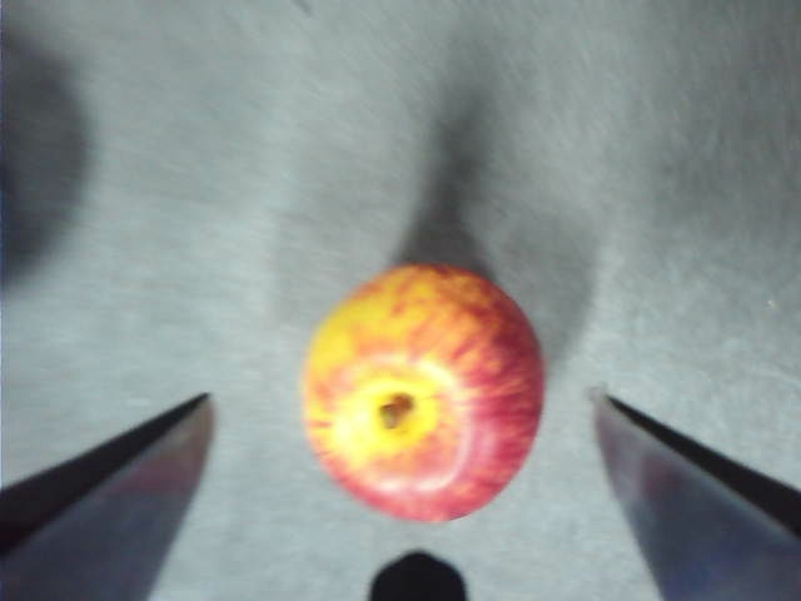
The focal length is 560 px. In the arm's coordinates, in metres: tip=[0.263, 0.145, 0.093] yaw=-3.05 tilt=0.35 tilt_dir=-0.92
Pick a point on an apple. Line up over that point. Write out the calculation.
Apple: pixel (423, 376)
Going straight down, the gripper lands at: (418, 395)
Gap right in the picture: about 0.001 m
Gap up in the picture: about 0.005 m
Picture right, in the arm's axes = (cos(yaw), sin(yaw)) = (cos(-3.05), sin(-3.05)) = (-0.996, -0.091)
Picture up, in the arm's axes = (-sin(yaw), cos(yaw)) = (0.091, -0.996)
Move = gap right * picture right + gap up * picture up = 0.001 * (-0.996, -0.091) + 0.005 * (0.091, -0.996) = (-0.001, -0.005) m
New position = tip + move = (0.263, 0.145) + (-0.001, -0.005) = (0.262, 0.140) m
Length of the move = sqrt((-0.001)^2 + (-0.005)^2) = 0.005 m
Lined up before moving (within 0.02 m)? 0.005 < 0.02, so yes
